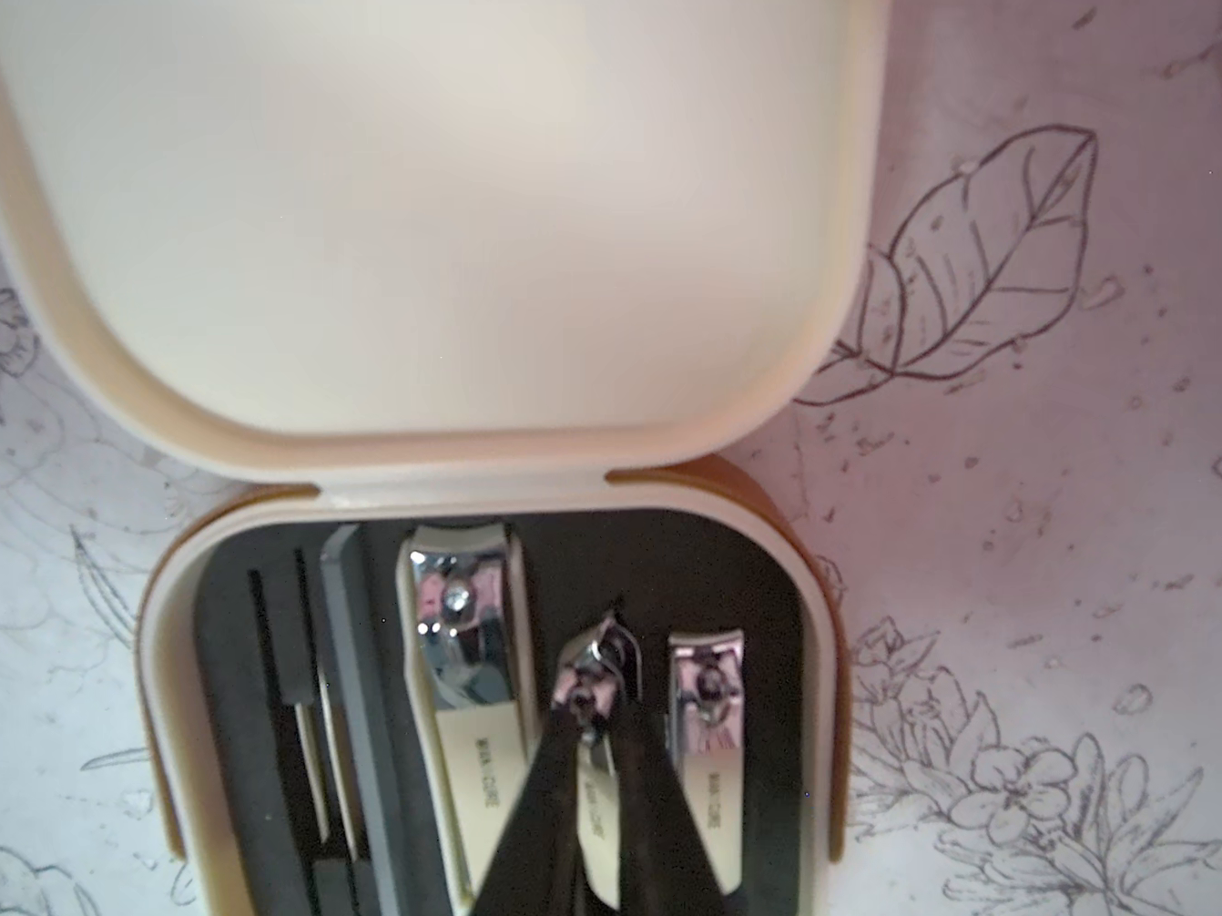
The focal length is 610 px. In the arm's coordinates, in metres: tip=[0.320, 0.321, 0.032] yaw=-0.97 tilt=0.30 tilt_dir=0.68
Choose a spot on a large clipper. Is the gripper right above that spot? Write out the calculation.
Large clipper: pixel (471, 645)
Spot straight below the gripper: (605, 742)
Error right in the picture ~ -0.021 m
Error up in the picture ~ 0.016 m
Picture right, in the arm's axes = (cos(yaw), sin(yaw)) = (cos(-0.97), sin(-0.97)) = (0.565, -0.825)
Picture up, in the arm's axes = (-sin(yaw), cos(yaw)) = (0.825, 0.565)
Move = error right * picture right + error up * picture up = -0.021 * (0.565, -0.825) + 0.016 * (0.825, 0.565) = (0.001, 0.026) m
Target = tip + move = (0.320, 0.321) + (0.001, 0.026) = (0.321, 0.347) m
Length of the move = sqrt(0.001**2 + 0.026**2) = 0.026 m
Lined up (within 0.02 m)? 0.026 >= 0.02, so no
